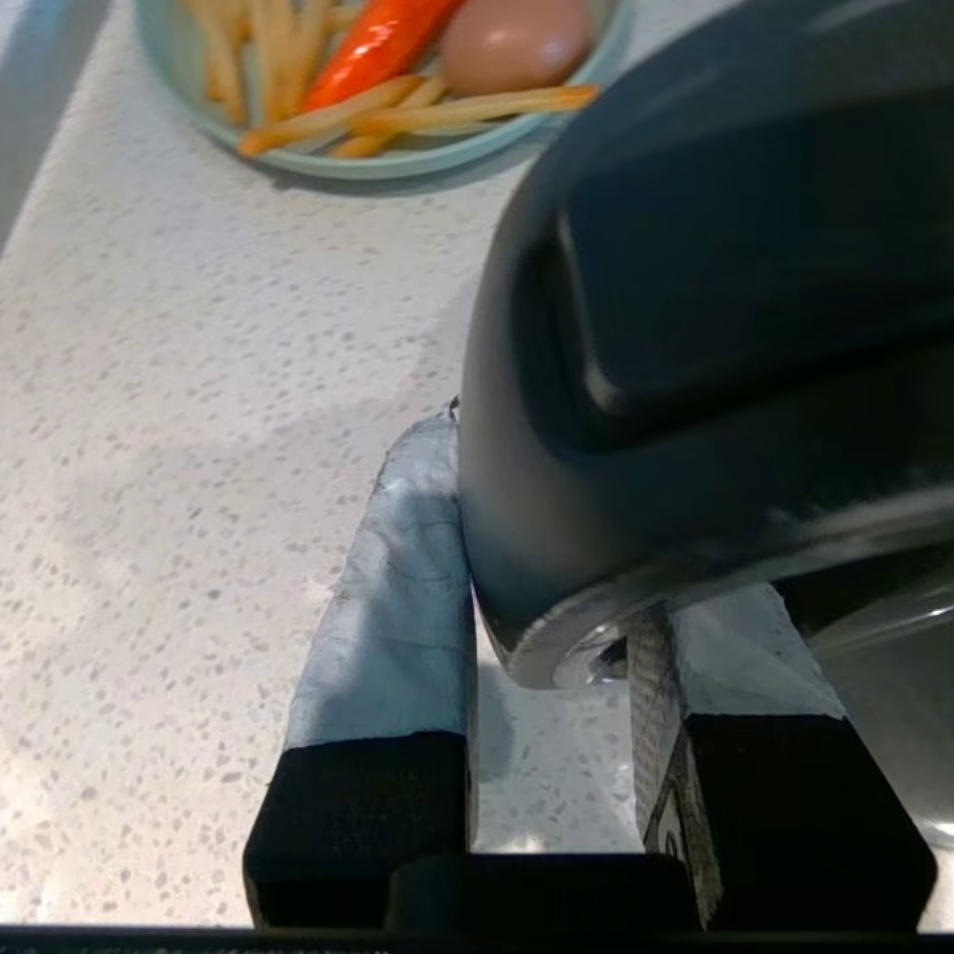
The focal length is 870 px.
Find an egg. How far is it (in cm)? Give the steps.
Location: (516, 41)
Edges: (439, 47), (587, 47)
Size in pixels = 587 - 439 = 148 px
Real size ~ 5.5 cm
Distance from the camera = focal length * real size / size in pixels = 870 * 5.5 / 148 = 32.3 cm
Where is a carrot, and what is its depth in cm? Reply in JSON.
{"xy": [380, 64], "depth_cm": 32.3}
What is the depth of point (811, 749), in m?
0.081
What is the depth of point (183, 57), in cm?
34.0
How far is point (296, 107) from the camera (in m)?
0.328
